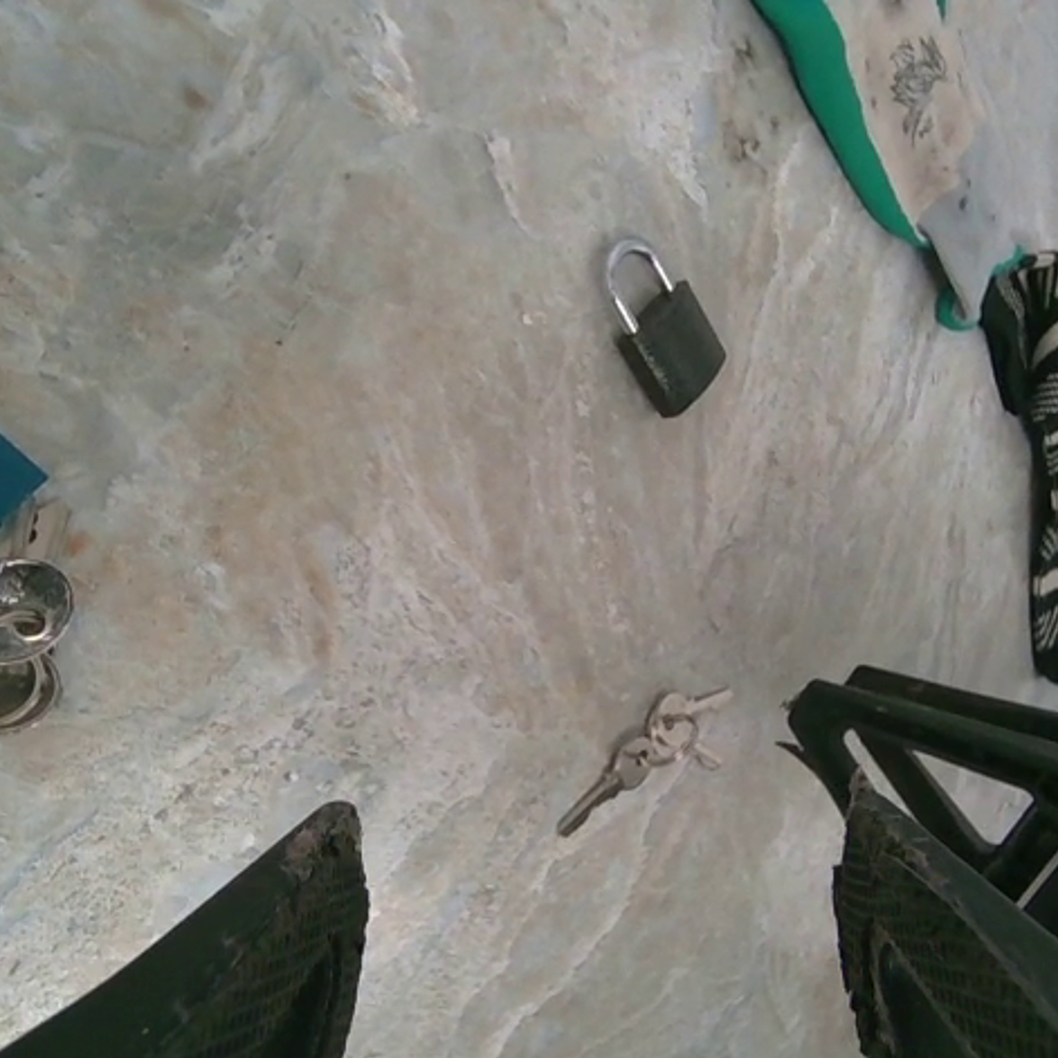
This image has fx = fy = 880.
<question>If every pixel's y is replaced by the image height minus y, which side of the dark padlock does the striped sock located at 1043,315 land on, left or right?</question>
<answer>Right</answer>
<question>If things can only be pushed leftward in the camera's view, which of the striped sock located at 1043,315 or the dark padlock should be pushed to widen the gap between them?</question>
<answer>The dark padlock</answer>
